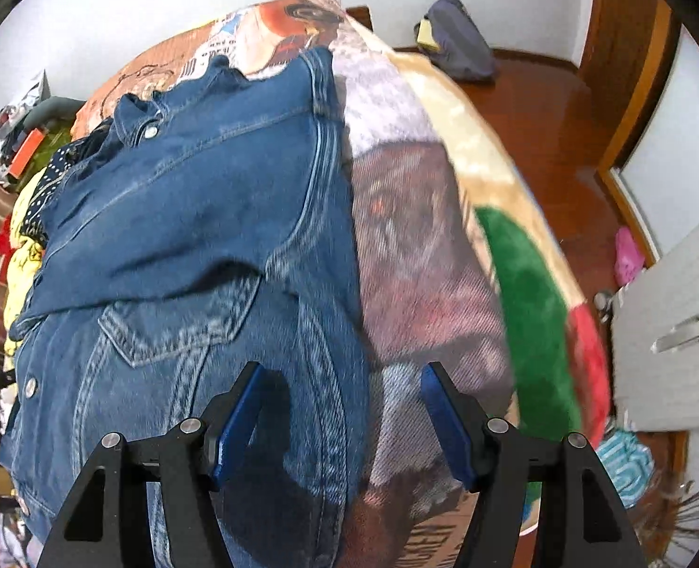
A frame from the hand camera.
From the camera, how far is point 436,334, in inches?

~5.1 inches.

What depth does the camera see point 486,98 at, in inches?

~38.6 inches.

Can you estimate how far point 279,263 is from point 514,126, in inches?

~47.0 inches.

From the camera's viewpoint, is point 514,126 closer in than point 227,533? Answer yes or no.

No.

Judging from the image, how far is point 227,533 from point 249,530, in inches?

~0.5 inches.

